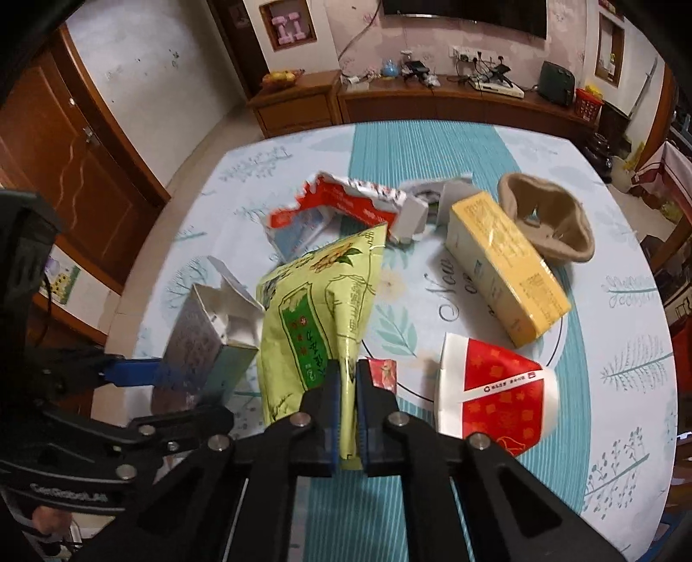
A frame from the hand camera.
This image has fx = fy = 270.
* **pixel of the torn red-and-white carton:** x=346, y=202
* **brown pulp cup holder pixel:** x=545, y=215
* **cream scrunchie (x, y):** not in view
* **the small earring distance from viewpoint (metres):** not in this picture
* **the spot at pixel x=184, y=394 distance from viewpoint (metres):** 0.109
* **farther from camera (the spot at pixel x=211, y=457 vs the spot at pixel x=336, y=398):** spot at pixel x=336, y=398
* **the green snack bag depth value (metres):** 0.124
